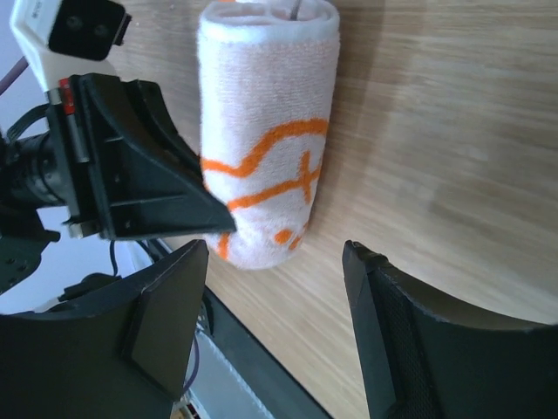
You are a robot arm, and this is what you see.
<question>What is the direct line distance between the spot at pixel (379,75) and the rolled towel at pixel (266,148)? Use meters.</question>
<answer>0.059 meters</answer>
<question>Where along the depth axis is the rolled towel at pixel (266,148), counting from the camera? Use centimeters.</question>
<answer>15.5 centimeters</answer>
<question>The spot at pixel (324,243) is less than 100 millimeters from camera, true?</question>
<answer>no</answer>
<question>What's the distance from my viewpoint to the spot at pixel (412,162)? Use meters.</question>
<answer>0.150 meters</answer>
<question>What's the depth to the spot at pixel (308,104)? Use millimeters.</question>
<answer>145 millimeters</answer>
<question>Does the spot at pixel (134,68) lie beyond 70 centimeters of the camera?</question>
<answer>no</answer>
